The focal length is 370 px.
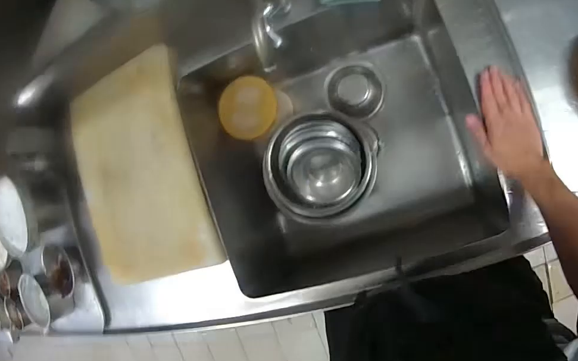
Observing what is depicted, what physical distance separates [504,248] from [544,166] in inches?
5.89

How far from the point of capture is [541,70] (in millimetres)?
476

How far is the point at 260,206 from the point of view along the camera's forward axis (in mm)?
916

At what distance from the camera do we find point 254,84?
775 mm

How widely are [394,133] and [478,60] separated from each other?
14.29 inches

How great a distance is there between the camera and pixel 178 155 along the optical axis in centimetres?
67.4

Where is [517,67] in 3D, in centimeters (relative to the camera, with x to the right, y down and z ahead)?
(36.6, -18.2, 48.8)

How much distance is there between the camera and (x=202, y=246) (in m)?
0.676

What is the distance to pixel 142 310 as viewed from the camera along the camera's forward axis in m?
0.789

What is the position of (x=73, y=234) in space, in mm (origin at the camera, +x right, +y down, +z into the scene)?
(-558, 142, 822)

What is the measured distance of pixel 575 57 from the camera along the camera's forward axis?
0.440 meters

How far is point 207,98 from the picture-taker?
2.704ft

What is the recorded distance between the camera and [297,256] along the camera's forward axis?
89.6 centimetres

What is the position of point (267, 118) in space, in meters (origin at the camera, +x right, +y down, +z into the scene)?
(-0.047, -0.134, 0.784)
